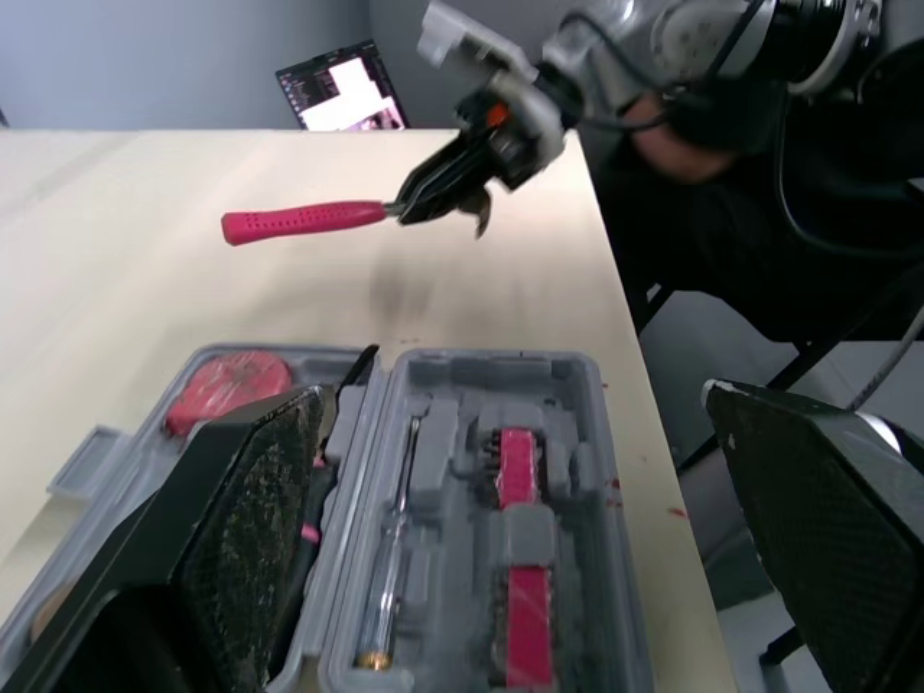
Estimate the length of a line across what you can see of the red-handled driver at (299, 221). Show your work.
Physical size ≈ 11.0 cm
Edges: (223, 229), (397, 213)
Apparent size = √((397 − 223)² + (229 − 213)²) = 175 px
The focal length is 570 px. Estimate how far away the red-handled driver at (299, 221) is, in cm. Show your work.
Depth = focal length × physical size / apparent size = 570 × 11.0 / 175 = 35.8 cm
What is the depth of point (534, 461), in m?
0.28
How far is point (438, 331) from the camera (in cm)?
37.6
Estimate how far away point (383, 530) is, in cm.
25.0
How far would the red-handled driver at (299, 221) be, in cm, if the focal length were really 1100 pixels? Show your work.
Depth = focal length × physical size / apparent size = 1100 × 11.0 / 175 = 69.1 cm
